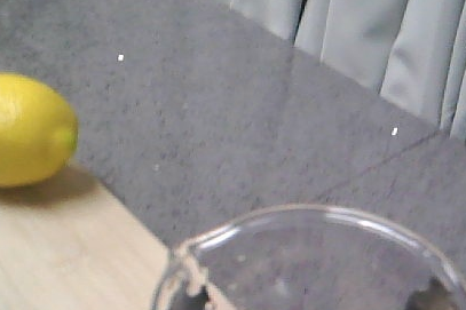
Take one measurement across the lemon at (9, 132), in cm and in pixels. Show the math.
Actual span ≈ 6.2 cm
Edge pixels: (9, 73), (9, 185)
Span in the image = 185 - 73 = 112 px
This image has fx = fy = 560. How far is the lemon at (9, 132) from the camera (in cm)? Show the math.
Depth = focal length * actual span / span in the image = 560 * 6.2 / 112 = 31.0 cm
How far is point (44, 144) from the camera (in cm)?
30.6
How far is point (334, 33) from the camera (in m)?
0.60
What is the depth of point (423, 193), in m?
0.46
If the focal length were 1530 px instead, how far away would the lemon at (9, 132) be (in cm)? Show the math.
Depth = focal length * actual span / span in the image = 1530 * 6.2 / 112 = 84.7 cm
